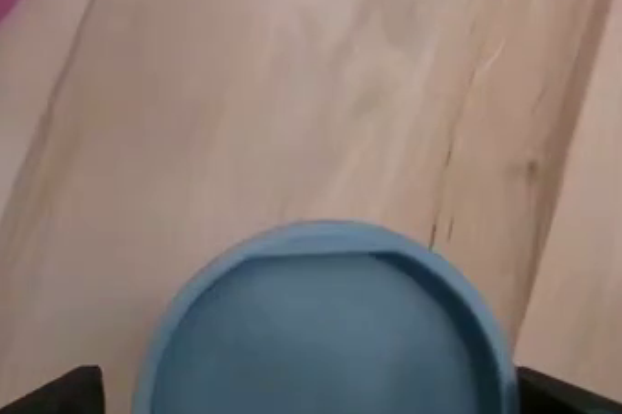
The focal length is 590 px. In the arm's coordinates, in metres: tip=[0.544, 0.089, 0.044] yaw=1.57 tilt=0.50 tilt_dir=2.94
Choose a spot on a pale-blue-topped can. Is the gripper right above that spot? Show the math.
Pale-blue-topped can: at (323, 413)
Where the gripper would land: (311, 387)
Gap right in the image ≈ 0.001 m
Gap up in the image ≈ -0.005 m
Image right, in the arm's axes = (cos(yaw), sin(yaw)) = (cos(1.57), sin(1.57)) = (0.001, 1.000)
Image up, in the arm's axes = (-sin(yaw), cos(yaw)) = (-1.000, 0.001)
Move = gap right × image right + gap up × image up = 0.001 × (0.001, 1.000) + (-0.005) × (-1.000, 0.001) = (0.005, 0.001) m
New position = tip + move = (0.544, 0.089) + (0.005, 0.001) = (0.549, 0.090) m
Distance to move = √(0.005² + 0.001²) = 0.005 m
Lined up (within 0.02 m)? 0.005 < 0.02, so yes
